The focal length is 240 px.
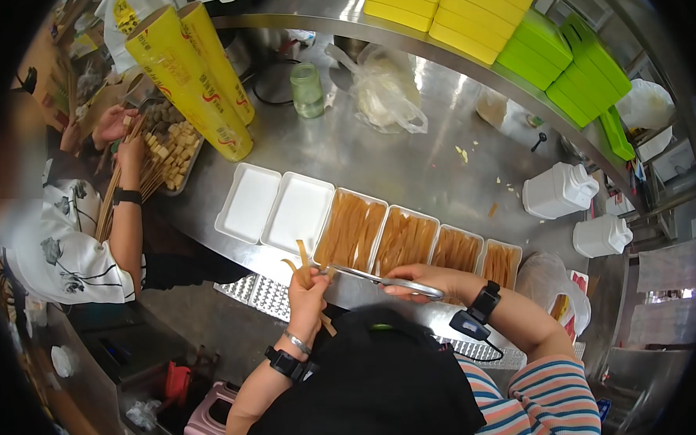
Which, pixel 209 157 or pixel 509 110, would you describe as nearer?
pixel 209 157

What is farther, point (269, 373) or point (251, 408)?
point (269, 373)

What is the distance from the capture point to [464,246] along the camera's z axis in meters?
0.49

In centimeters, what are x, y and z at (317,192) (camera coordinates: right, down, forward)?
(-6.5, -5.4, 51.7)

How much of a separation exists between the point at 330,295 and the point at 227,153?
1.312 ft

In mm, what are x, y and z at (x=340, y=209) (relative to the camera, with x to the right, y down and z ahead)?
(-17, -17, 504)

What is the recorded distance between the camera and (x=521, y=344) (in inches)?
10.23

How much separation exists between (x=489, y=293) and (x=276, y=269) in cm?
42.2

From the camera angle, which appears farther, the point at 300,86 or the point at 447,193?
the point at 447,193

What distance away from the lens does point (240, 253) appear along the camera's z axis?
0.50 metres

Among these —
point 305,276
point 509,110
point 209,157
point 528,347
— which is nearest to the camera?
point 528,347

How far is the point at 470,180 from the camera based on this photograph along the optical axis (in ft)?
1.78

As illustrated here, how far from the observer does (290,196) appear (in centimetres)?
51.6

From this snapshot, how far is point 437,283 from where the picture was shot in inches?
14.06

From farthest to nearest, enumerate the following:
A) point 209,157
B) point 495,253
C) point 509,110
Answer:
1. point 509,110
2. point 209,157
3. point 495,253

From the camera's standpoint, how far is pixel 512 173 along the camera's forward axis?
1.810 feet

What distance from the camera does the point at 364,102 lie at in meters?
0.49

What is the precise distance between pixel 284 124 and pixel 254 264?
0.35 m

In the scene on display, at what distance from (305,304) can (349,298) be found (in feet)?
0.41

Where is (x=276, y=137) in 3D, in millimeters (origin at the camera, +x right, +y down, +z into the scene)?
(-180, -201, 561)

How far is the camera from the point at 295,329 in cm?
36.4

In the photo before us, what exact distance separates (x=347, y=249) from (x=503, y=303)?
0.32m

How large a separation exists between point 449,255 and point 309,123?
46.3 cm
